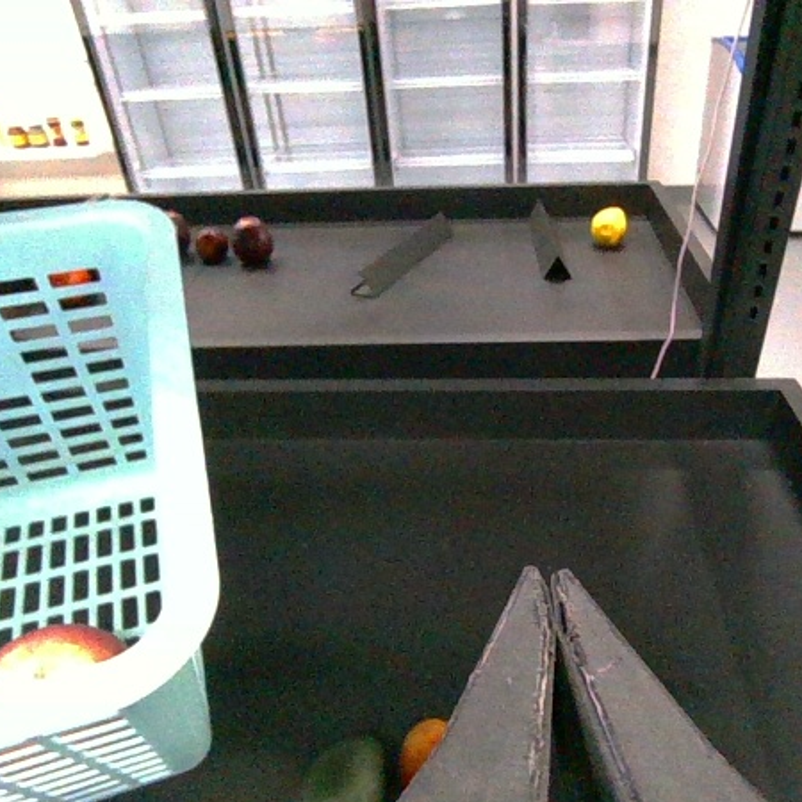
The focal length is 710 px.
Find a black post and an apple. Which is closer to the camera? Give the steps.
Black post: pixel (792, 45), depth ≈ 62.4 cm
Apple: pixel (57, 649), depth ≈ 32.4 cm
Depths: 32.4 < 62.4
Answer: apple
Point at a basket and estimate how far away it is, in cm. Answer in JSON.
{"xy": [66, 507], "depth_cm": 43.6}
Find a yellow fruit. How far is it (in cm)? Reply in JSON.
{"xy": [608, 223], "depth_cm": 132.1}
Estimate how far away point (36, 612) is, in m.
0.391
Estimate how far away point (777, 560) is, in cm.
66.7
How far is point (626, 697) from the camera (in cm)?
7.2
